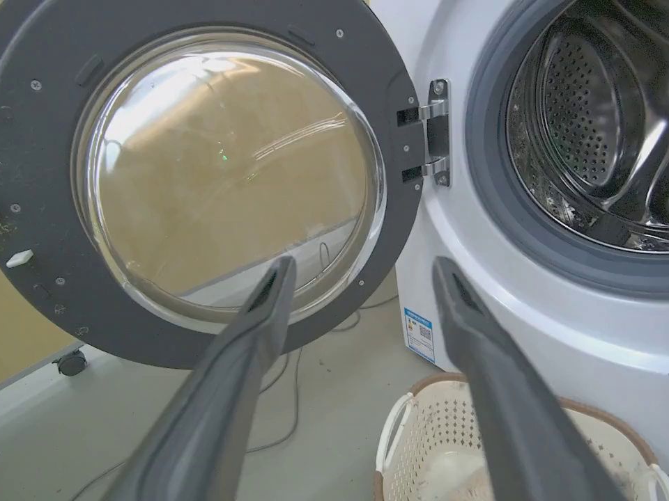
Operator: in the picture how much farther away pixel <433, 349> is than pixel <69, 124>
Measure in cm.
Robot: 35.4 cm.
Operator: From the camera's point of view, is pixel <639, 469> or the door at <18, 138> farther away?
Robot: Pixel <639, 469>.
Operator: Please report the distance between the lens and pixel <640, 379>. Measure in cm.
Robot: 35.3 cm.
Operator: In three-dimensional space, how far apart are pixel <69, 124> and the door at <18, 138>? Measure in cm.
Robot: 4.0 cm.
Operator: what depth is pixel <596, 262> at
Measure in cm.
Robot: 37.1 cm.
Operator: What's the distance to pixel <409, 142> from the camera position? Measure in cm.
Robot: 42.5 cm.
Operator: Is pixel <94, 390> out past 40 cm from the camera? (yes/no)
Robot: Yes.
